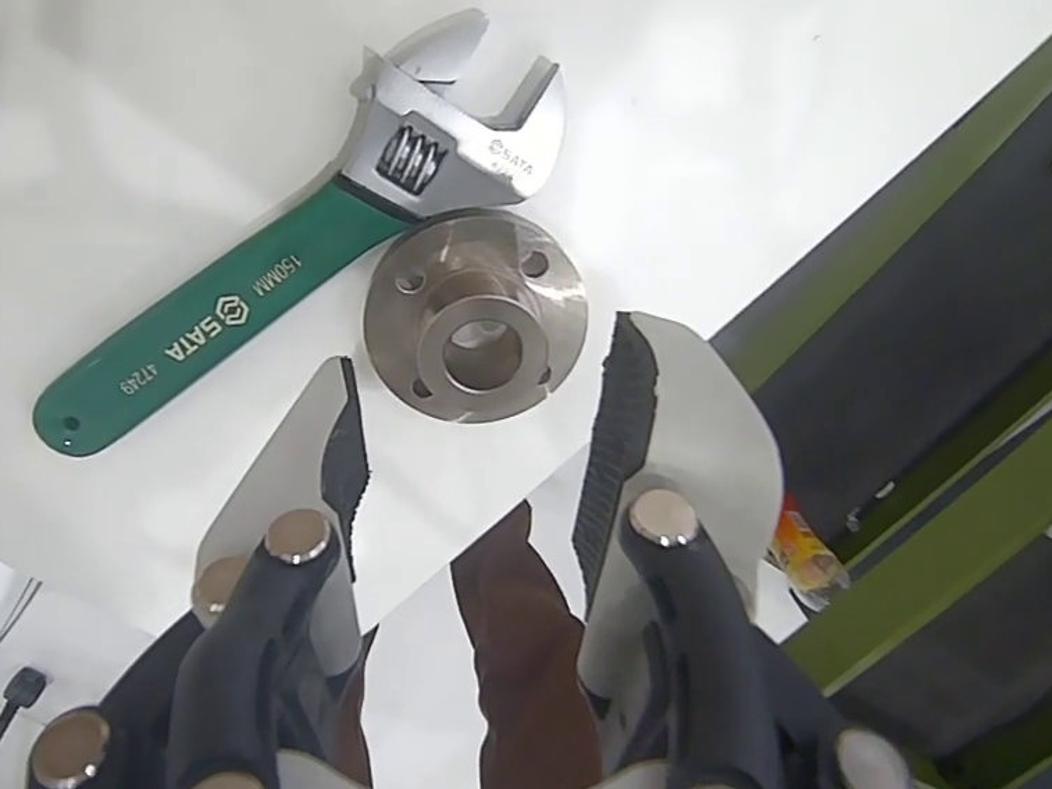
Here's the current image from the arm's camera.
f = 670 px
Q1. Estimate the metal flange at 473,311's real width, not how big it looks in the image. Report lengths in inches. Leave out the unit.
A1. 2.1

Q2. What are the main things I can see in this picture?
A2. Adjustable wrench, metal flange, gripper jaws, plastic bottle

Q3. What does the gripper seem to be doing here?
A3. It seems to be reaching with open jaws towards the round metal part on the white surface.

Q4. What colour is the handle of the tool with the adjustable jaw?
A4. Green

